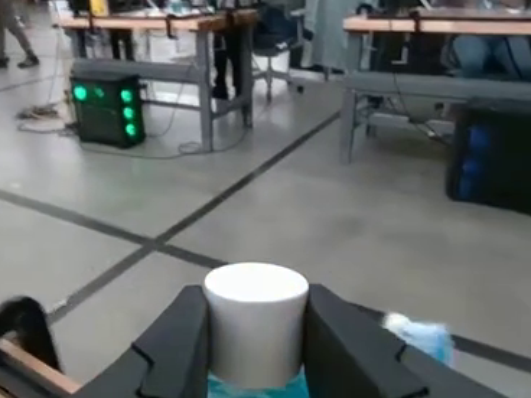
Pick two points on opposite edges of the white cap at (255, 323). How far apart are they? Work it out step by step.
True span: about 2.7 cm
Endpoints: (255, 263), (255, 388)
Span in pixels = 388 - 263 = 125 px
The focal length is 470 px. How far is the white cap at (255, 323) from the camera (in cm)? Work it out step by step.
Depth = focal length * true span / span in pixels = 470 * 2.7 / 125 = 10.2 cm
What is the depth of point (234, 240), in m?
2.183
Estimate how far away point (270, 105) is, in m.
4.090
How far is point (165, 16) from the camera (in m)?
2.912
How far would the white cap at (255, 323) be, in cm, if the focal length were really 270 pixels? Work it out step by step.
Depth = focal length * true span / span in pixels = 270 * 2.7 / 125 = 5.8 cm
